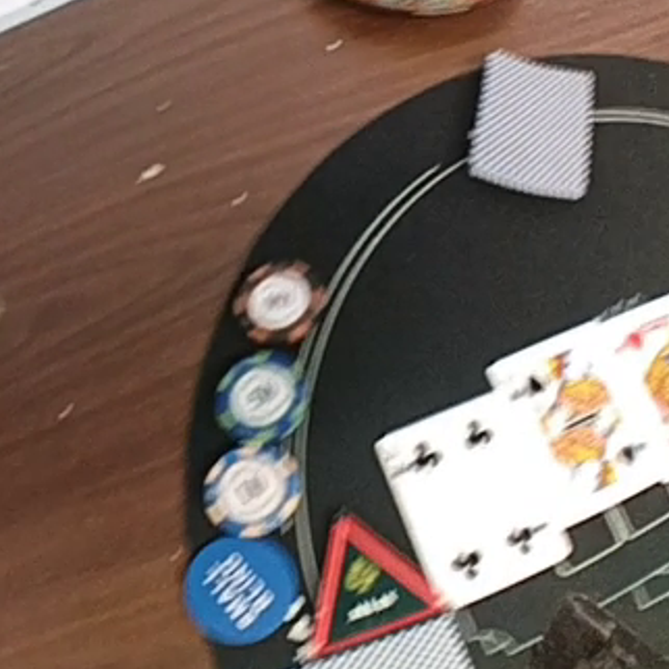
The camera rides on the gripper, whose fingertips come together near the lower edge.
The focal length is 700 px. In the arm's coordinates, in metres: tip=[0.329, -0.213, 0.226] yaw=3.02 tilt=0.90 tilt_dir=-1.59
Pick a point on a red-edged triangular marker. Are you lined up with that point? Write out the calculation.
Red-edged triangular marker: pixel (375, 595)
Spot straight below the gripper: (309, 625)
Error right in the picture ≈ 0.029 m
Error up in the picture ≈ 0.013 m
Picture right, in the arm's axes = (cos(yaw), sin(yaw)) = (cos(3.02), sin(3.02)) = (-0.993, 0.121)
Picture up, in the arm's axes = (-sin(yaw), cos(yaw)) = (-0.121, -0.993)
Move = error right * picture right + error up * picture up = 0.029 * (-0.993, 0.121) + 0.013 * (-0.121, -0.993) = (-0.030, -0.009) m
New position = tip + move = (0.329, -0.213) + (-0.030, -0.009) = (0.299, -0.222) m
Distance to move = sqrt((-0.030)^2 + (-0.009)^2) = 0.031 m
Lined up (within 0.02 m)? 0.031 >= 0.02, so no
